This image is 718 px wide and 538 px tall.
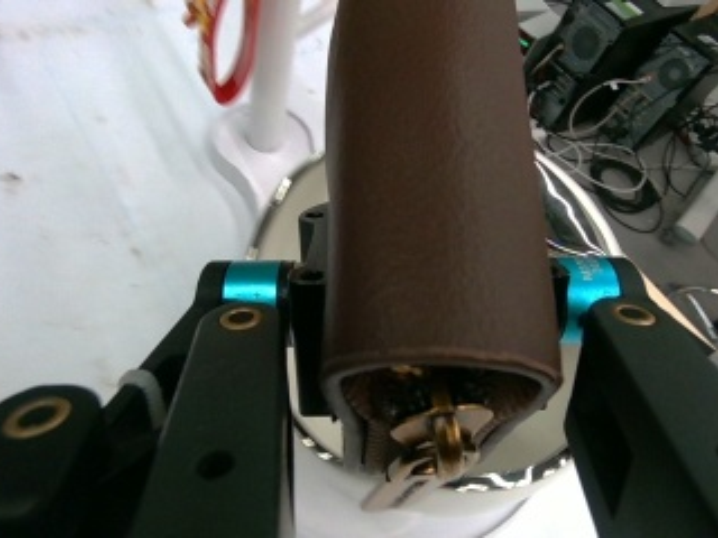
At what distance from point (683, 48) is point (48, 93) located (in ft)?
4.925

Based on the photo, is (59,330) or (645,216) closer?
(59,330)

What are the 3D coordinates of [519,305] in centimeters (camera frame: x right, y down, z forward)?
(2.3, 0.5, 6.8)

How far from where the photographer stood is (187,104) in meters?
0.297

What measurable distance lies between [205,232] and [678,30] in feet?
4.959

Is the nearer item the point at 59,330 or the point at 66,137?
the point at 59,330

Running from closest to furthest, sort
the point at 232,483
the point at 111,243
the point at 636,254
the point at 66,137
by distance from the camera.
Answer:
1. the point at 232,483
2. the point at 111,243
3. the point at 66,137
4. the point at 636,254

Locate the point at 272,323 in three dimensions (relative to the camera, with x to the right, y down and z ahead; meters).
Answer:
(-0.013, 0.008, 0.076)

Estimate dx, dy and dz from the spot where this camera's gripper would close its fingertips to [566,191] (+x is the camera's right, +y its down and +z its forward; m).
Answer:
(0.055, -0.031, 0.042)

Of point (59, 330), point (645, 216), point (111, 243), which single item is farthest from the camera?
point (645, 216)

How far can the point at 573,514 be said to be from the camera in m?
0.216

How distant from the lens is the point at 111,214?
0.246 m

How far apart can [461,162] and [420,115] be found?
1.0cm

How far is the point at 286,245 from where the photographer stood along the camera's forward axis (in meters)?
0.177

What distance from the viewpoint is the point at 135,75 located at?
30.2 cm

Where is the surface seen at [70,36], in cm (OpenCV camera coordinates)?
(-18.0, -14.5, 30.6)

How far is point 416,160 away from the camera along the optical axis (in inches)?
2.90

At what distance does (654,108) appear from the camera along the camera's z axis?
1361 mm

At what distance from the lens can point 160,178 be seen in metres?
0.265

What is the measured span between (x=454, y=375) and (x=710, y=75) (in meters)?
1.605

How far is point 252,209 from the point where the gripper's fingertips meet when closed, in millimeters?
168

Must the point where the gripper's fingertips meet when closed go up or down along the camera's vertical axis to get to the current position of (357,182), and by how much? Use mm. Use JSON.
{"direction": "up", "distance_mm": 20}

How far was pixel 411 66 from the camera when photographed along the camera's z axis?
78 millimetres

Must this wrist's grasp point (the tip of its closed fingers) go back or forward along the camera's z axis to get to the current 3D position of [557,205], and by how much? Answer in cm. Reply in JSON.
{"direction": "forward", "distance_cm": 4.1}

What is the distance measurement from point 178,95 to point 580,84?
1.335 metres

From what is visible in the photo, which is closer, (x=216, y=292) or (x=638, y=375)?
(x=638, y=375)

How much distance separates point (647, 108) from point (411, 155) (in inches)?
63.13
